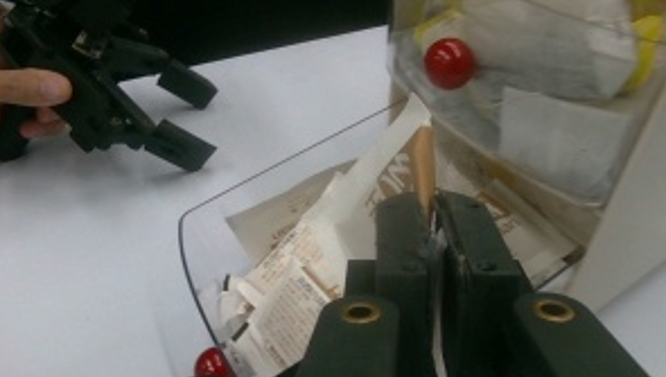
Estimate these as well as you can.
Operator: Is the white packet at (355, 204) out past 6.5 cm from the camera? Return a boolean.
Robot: true
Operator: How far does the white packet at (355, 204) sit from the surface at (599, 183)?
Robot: roughly 7.9 cm
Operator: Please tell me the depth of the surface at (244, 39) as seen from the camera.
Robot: roughly 50.8 cm
